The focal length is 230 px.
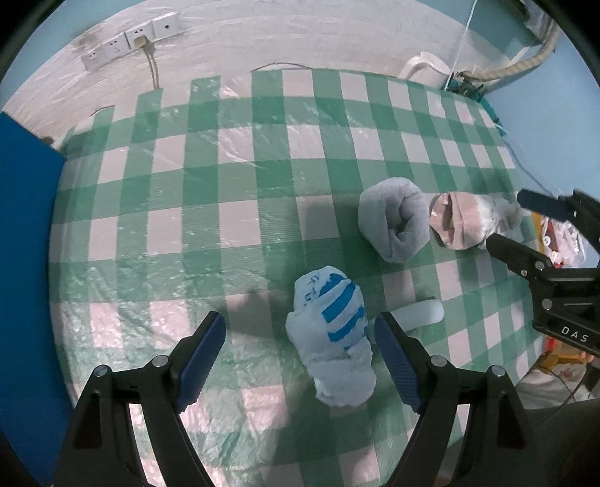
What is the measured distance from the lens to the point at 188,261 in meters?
0.153

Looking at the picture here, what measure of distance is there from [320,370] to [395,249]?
9.2cm

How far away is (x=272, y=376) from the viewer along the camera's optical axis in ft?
0.478

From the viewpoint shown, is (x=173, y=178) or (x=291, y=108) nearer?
(x=173, y=178)

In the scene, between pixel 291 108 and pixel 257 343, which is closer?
pixel 257 343

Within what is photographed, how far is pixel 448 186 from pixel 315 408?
0.804 feet

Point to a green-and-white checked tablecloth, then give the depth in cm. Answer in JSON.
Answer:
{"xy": [233, 180], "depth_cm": 16.9}

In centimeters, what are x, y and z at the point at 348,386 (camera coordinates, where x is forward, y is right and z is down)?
(11.9, 3.0, 8.0)

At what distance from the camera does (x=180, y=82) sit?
15.7 cm

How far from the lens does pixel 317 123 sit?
18.6cm

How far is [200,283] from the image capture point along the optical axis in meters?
0.152

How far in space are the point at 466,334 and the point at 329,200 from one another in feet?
0.607

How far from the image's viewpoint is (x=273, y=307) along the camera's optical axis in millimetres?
158

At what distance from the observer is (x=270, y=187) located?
174mm

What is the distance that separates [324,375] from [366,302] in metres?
0.071

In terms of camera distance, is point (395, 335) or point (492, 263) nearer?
point (395, 335)

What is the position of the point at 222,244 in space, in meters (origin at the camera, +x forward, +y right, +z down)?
(0.160, -0.055, -0.006)

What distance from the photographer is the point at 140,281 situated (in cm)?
14.1
